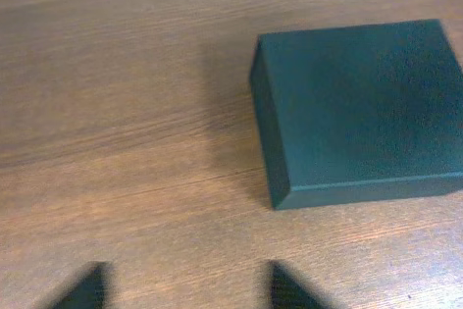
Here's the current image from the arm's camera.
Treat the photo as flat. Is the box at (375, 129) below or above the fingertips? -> Above
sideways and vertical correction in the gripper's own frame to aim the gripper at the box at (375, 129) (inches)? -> Right by 7.1in; down by 1.3in
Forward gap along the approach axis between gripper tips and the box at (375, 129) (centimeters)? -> 21.9cm
